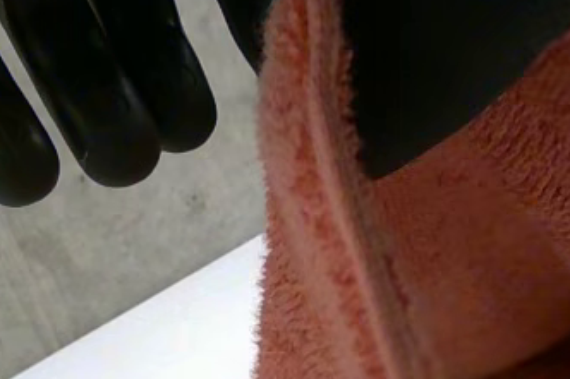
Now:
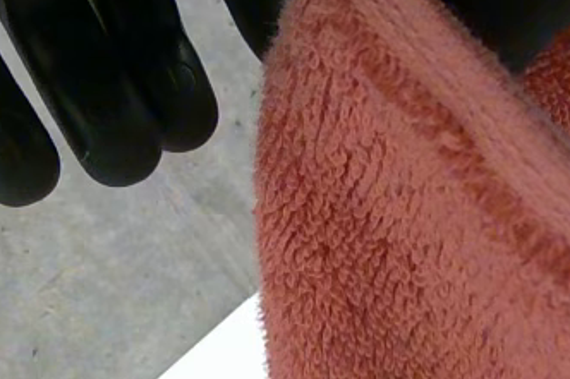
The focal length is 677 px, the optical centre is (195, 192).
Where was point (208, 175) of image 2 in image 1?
[39, 224]
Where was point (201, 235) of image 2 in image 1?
[17, 284]
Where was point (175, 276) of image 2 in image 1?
out of view
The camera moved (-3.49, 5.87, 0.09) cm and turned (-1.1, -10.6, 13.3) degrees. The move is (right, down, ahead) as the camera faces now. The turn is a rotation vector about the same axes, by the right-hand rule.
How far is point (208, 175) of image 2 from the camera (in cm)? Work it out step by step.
Match in image 1: (39, 224)
Lens distortion: small
Corrected for the turn = (39, 224) rotated by (1.1, 10.6, -13.3) degrees = (176, 230)
Parallax in y = 230 - 175 = 55 px
Pixels from centre = 230 - 192 = 38 px
Depth = (focal length * move down - pixels from centre * move ahead) / parallax = (677 * 5.87 - 38 * 0.09) / 55 = (3973.99 - 3.42) / 55 = 3970.57 / 55 = 72.2 cm
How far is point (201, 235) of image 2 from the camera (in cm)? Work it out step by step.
Match in image 1: (17, 284)
Lens distortion: small
Corrected for the turn = (17, 284) rotated by (1.1, 10.6, -13.3) degrees = (169, 292)
Parallax in y = 292 - 235 = 57 px
Pixels from centre = 292 - 192 = 100 px
Depth = (focal length * move down - pixels from centre * move ahead) / parallax = (677 * 5.87 - 100 * 0.09) / 57 = (3973.99 - 9) / 57 = 3964.99 / 57 = 69.6 cm
